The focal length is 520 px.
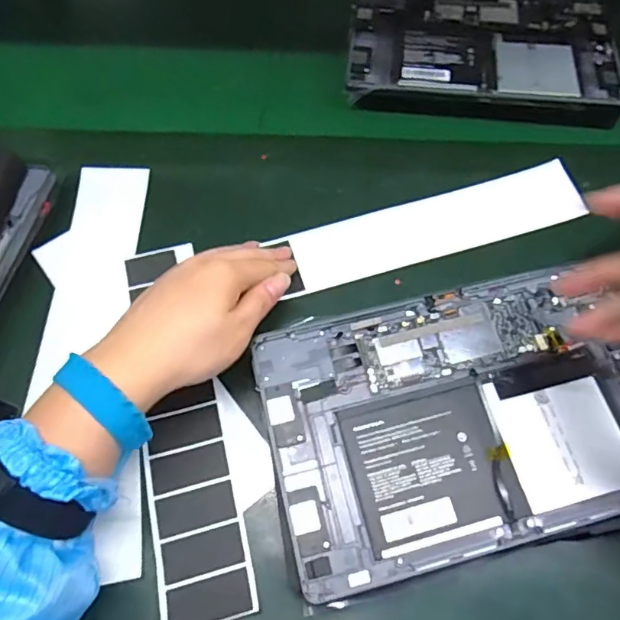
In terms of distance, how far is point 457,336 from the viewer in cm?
34.9

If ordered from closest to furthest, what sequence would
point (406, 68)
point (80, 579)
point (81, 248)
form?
point (80, 579), point (81, 248), point (406, 68)

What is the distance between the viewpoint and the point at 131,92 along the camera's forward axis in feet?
1.672

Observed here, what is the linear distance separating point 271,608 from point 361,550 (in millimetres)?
65

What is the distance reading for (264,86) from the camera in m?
0.503

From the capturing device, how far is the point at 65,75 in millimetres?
509

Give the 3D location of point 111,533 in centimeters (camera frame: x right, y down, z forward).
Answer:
(-12.4, 14.0, 32.5)

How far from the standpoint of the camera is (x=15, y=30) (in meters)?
0.822

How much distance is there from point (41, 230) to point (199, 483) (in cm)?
24.1

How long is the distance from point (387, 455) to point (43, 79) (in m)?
0.463

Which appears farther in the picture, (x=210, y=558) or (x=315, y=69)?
(x=315, y=69)

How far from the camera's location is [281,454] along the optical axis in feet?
1.049

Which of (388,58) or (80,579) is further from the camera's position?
(388,58)

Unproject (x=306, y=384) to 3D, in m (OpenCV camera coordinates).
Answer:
(-0.002, 0.049, 0.339)

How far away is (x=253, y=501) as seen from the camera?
1.086 feet

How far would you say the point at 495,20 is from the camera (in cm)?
51.6

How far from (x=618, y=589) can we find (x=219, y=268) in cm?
31.6

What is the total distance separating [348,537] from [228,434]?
10.7cm

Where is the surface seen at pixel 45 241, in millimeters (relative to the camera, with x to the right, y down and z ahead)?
(-210, -54, 425)

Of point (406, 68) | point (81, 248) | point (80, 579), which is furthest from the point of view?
point (406, 68)

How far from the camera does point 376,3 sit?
21.05 inches

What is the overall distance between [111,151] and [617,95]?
17.80 inches

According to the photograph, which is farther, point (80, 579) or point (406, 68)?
point (406, 68)
